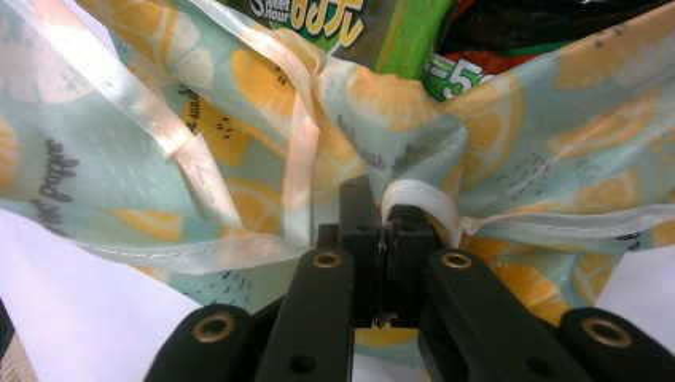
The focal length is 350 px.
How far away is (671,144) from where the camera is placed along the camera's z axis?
3.58 inches

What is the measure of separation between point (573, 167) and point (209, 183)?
5.18 inches

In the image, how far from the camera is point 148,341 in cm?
13.2

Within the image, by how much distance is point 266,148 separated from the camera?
13.9 centimetres

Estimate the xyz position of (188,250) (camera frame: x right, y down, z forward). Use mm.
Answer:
(-46, 18, 106)

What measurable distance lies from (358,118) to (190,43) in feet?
0.226

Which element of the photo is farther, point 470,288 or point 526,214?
point 526,214

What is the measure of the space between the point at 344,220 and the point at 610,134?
0.328 ft

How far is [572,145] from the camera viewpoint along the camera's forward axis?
119mm

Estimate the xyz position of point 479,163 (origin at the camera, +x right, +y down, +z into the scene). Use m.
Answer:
(0.050, -0.010, 0.121)

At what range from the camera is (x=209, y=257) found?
108 millimetres

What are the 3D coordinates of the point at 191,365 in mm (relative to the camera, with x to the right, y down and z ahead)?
(-21, 25, 50)

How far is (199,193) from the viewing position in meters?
0.132

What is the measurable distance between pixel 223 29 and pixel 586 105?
12.7 cm

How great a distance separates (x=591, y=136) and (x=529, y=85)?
31 mm

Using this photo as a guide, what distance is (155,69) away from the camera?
13.1cm

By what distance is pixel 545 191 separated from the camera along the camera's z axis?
12.1 cm

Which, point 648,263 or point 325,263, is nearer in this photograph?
point 325,263

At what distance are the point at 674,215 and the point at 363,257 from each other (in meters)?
0.088

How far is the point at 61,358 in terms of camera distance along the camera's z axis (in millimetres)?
133
